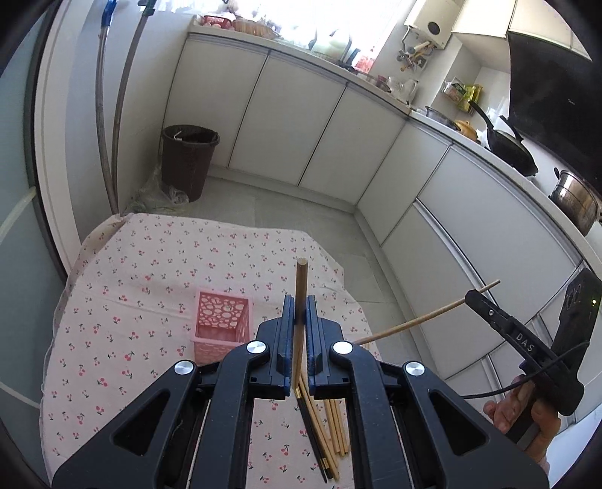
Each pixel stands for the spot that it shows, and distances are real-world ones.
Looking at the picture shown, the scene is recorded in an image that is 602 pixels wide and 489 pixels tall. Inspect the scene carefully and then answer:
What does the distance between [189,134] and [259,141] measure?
35.5 centimetres

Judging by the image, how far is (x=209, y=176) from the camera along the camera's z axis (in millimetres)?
1159

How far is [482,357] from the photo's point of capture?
1.731ft

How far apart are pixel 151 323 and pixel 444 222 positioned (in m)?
0.99

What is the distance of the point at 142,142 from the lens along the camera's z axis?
28.80 inches

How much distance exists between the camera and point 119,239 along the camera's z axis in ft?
1.25

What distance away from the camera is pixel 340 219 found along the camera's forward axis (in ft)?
4.59

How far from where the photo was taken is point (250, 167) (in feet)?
3.84

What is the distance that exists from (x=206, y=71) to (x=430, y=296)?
1.38 meters

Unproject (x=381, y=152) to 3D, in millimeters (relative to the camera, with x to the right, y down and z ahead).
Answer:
(461, -537, 1201)

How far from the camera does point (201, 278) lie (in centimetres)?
40.1

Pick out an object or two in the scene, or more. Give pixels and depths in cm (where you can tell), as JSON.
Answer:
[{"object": "loose chopsticks", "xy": [332, 424], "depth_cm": 29.0}, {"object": "cherry-print cloth", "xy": [124, 301], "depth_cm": 30.2}, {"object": "pink basket", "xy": [222, 319], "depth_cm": 33.3}, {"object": "white cabinets", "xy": [324, 131], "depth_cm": 108.3}, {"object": "wooden chopstick", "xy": [299, 301]}, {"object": "brown bin", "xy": [189, 160], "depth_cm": 80.0}]

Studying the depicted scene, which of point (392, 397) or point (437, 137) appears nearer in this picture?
point (392, 397)

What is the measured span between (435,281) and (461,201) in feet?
1.10

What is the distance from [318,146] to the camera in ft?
3.75

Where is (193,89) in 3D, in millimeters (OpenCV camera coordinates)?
(-502, -730, 815)

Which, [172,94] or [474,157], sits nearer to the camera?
[474,157]

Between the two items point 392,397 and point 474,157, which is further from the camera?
point 474,157
